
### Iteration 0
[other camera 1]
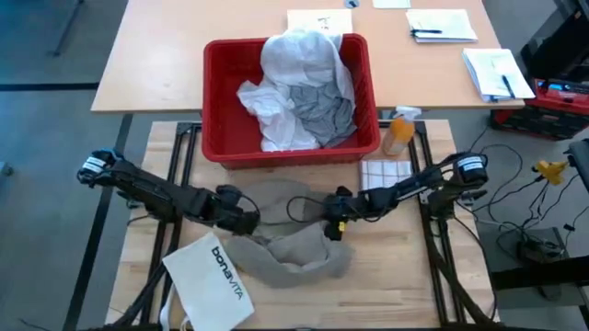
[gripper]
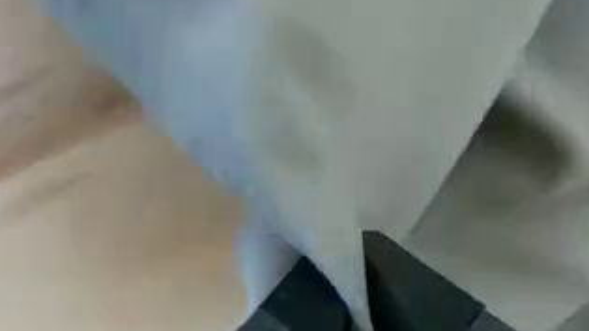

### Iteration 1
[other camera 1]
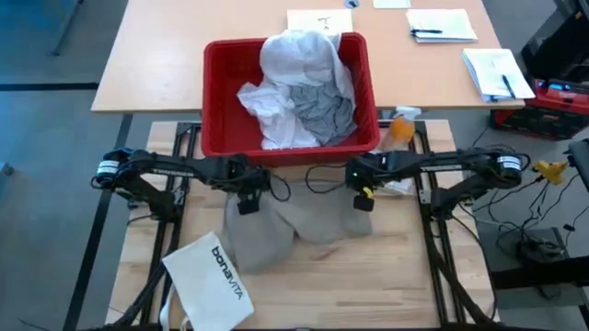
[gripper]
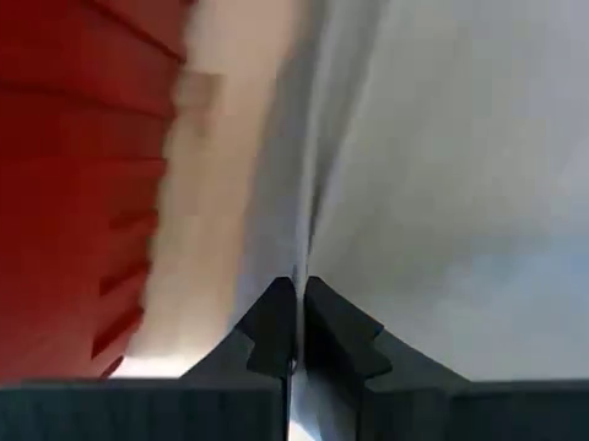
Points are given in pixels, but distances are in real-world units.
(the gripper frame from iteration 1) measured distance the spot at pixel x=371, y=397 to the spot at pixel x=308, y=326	3 cm
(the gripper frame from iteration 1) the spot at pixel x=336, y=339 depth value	7 cm
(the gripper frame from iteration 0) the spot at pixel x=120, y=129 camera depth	19 cm
